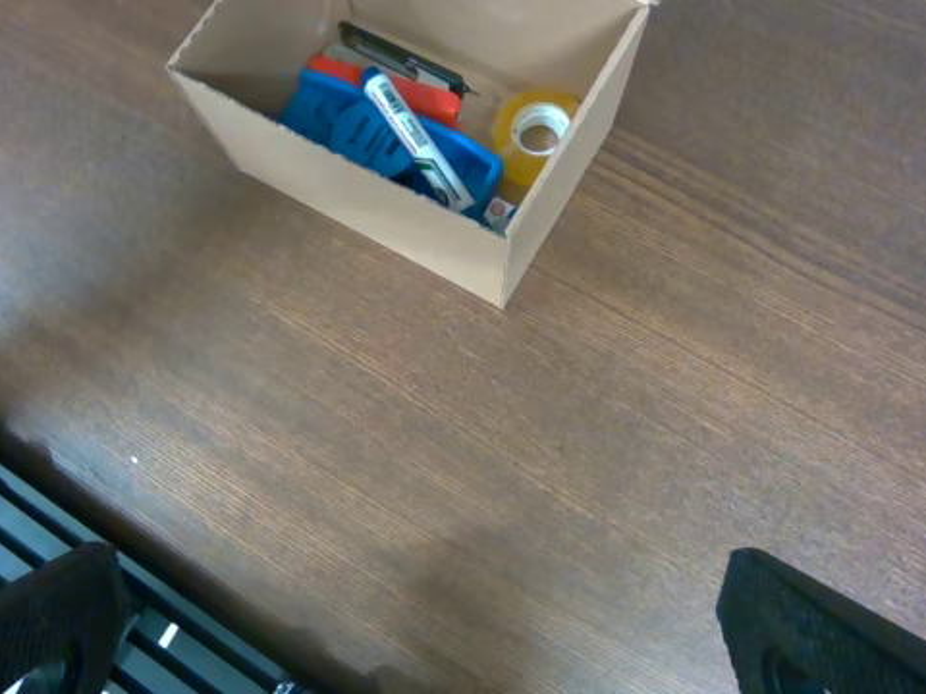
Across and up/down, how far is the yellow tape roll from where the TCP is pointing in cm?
Right by 6 centimeters, then up by 4 centimeters.
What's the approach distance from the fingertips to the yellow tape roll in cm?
33 centimeters.
